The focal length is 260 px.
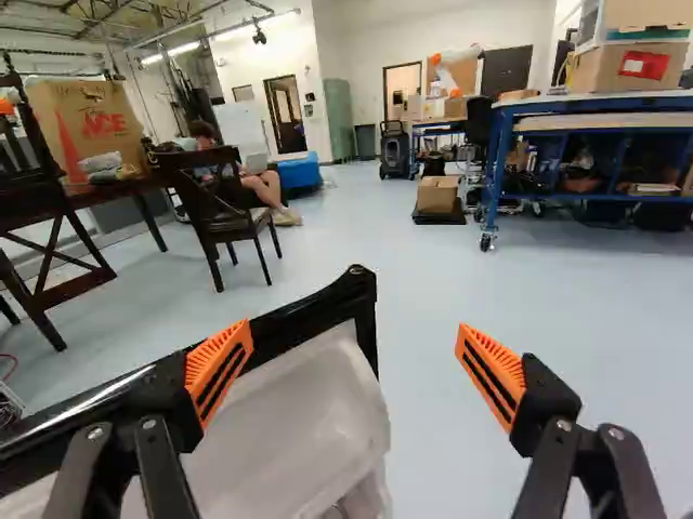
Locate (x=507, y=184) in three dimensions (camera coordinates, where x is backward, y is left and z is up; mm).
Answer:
(-2112, -1231, 715)

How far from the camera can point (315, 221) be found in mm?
3006

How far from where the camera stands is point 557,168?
189.1 cm

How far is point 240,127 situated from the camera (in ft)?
18.557

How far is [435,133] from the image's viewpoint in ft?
14.001

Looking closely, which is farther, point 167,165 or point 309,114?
point 309,114

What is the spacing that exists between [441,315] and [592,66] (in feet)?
5.677

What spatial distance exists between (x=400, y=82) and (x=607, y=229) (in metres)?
5.718

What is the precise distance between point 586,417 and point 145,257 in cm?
333.5

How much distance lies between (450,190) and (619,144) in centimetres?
128.6

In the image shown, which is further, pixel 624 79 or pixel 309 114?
pixel 309 114

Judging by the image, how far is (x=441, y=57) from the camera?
4532 millimetres

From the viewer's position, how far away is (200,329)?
1.470m

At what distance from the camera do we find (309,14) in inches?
199.95

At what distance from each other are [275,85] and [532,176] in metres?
6.198

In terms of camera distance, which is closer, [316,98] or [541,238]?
[541,238]

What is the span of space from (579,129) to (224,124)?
6118 mm

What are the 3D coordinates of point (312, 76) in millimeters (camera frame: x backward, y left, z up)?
(-5619, 988, 4293)

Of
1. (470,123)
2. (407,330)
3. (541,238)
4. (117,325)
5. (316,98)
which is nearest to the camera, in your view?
(407,330)

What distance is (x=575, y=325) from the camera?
4.118 ft

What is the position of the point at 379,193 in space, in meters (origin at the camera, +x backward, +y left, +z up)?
(-3.929, -0.338, 1.190)

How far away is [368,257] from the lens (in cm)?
207.5

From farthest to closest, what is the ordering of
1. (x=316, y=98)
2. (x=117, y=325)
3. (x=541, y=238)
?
1. (x=316, y=98)
2. (x=541, y=238)
3. (x=117, y=325)
